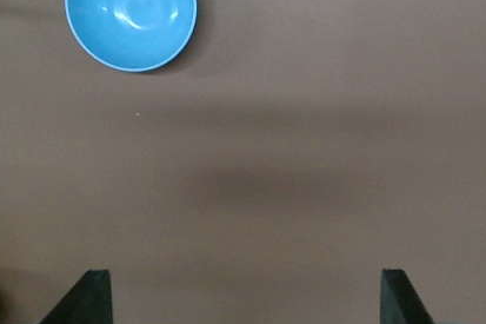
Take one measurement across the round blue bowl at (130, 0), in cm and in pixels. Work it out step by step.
Real size ~ 13.2 cm
Edge pixels: (65, 4), (195, 4)
Size in the image = 195 - 65 = 130 px
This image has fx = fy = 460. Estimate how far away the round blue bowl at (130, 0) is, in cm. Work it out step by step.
Distance = focal length * real size / size in the image = 460 * 13.2 / 130 = 46.7 cm
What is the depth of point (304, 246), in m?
0.565
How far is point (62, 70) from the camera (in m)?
0.526
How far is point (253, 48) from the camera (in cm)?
52.0
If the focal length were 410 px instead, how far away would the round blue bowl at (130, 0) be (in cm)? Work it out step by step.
Distance = focal length * real size / size in the image = 410 * 13.2 / 130 = 41.6 cm
